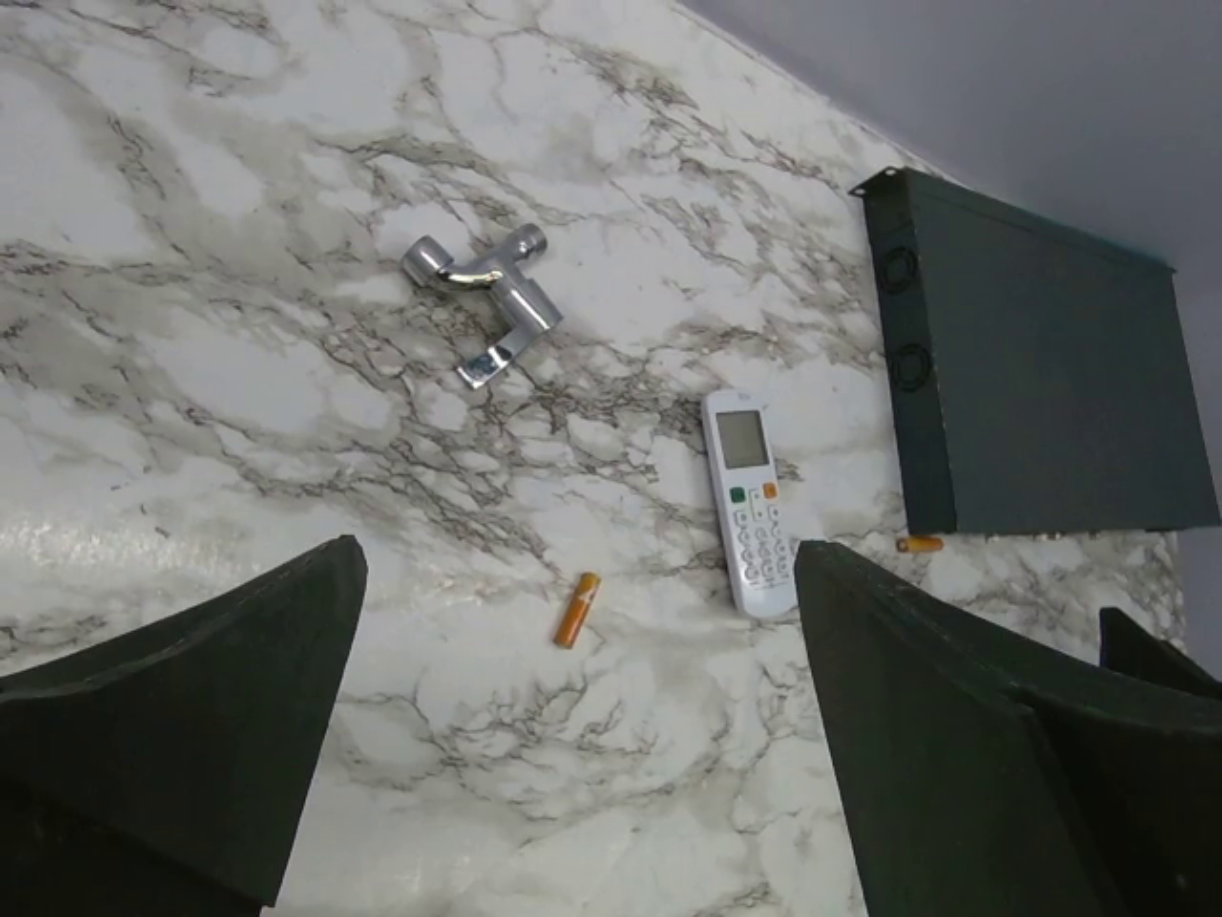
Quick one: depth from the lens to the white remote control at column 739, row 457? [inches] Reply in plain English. Relative to the camera, the white remote control at column 739, row 457 sits at a depth of 18.6 in.
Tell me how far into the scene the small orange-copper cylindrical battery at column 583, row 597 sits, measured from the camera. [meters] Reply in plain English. In this image, the depth of the small orange-copper cylindrical battery at column 583, row 597 is roughly 0.414 m.
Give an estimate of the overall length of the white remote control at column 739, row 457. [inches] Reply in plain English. In the real world, the longest dimension of the white remote control at column 739, row 457 is about 5.7 in.
